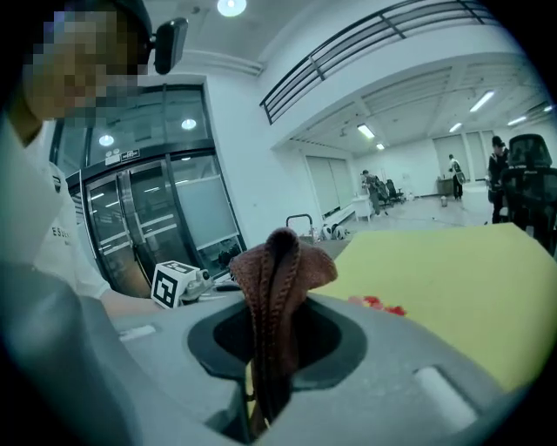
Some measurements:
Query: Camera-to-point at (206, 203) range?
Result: 2.25 meters.
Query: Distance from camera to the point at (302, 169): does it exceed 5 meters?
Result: No.
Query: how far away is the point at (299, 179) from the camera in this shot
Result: 3.28 meters.
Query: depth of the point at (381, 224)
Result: 3.24 meters.
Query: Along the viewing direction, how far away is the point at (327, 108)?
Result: 1.59 meters.
